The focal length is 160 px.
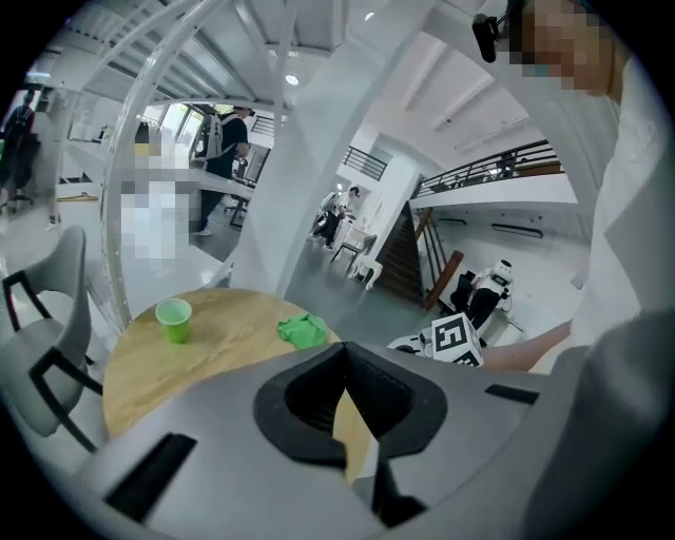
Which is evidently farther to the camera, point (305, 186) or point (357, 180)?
point (357, 180)

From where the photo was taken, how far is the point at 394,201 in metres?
2.766

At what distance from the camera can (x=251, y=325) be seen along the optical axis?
16.25 inches

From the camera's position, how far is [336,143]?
0.493 metres

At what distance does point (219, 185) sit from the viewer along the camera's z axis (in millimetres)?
415

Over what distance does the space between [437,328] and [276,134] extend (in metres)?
0.765

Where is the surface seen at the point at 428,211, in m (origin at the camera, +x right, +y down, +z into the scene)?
(2.942, -1.790, 4.750)

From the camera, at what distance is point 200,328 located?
1.008ft

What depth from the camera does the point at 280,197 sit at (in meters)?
0.545

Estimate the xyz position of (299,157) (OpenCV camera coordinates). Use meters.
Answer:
(-0.150, -0.391, 0.503)

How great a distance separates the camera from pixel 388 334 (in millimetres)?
1610

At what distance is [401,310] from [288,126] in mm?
2599

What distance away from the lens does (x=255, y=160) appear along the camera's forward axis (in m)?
2.183

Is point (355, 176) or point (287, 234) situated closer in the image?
point (287, 234)

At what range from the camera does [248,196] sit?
1.838 ft

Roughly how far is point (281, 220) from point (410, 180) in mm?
2674

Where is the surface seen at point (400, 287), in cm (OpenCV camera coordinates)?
(129.7, 48.5, 329.9)

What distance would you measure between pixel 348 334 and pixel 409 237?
416.1 cm

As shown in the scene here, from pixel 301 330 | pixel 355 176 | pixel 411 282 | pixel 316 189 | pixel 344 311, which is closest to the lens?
pixel 301 330

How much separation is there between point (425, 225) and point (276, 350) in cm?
549.0

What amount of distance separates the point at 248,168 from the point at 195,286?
2606 mm

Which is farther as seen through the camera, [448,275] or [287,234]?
[448,275]

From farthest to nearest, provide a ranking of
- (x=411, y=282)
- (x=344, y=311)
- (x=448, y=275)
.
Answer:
(x=411, y=282)
(x=448, y=275)
(x=344, y=311)
